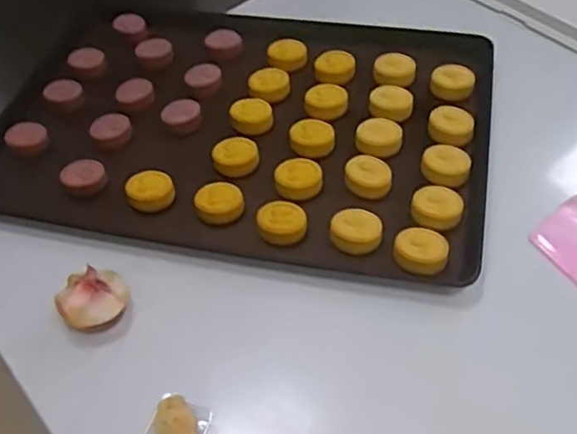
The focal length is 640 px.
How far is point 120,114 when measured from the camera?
803mm

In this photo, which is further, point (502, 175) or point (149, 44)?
point (502, 175)

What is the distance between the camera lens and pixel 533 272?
3.763ft

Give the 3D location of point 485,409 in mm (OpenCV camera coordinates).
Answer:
(334, 325, 1108)

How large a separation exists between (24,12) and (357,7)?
3.177 feet

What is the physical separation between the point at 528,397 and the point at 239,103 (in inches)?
27.64

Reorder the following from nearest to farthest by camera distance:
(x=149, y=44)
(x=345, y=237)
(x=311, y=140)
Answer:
(x=345, y=237) → (x=311, y=140) → (x=149, y=44)

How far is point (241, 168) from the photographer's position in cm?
74.2

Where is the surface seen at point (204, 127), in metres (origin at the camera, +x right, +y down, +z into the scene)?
(-0.103, -0.111, 0.792)

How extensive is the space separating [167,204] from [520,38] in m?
0.711

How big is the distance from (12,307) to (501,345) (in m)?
0.804

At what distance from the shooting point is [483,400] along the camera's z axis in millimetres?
1112

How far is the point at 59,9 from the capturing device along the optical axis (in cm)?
158.4

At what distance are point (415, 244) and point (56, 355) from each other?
1.272ft

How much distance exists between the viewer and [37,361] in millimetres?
675

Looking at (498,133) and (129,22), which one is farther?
(498,133)

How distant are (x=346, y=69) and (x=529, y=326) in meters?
0.586

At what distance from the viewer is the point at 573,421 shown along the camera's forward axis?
1.062 meters

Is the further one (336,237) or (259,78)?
(259,78)

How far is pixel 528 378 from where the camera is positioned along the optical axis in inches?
43.21

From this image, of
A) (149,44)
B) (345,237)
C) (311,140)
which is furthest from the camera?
(149,44)

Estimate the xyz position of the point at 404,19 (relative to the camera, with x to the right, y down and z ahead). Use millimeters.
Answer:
(189, -322, 1050)

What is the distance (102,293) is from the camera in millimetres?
623
